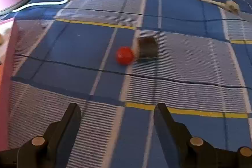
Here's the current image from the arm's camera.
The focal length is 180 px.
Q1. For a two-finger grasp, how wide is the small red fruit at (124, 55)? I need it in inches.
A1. 1.0

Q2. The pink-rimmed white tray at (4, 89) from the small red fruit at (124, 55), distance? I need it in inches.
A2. 6.7

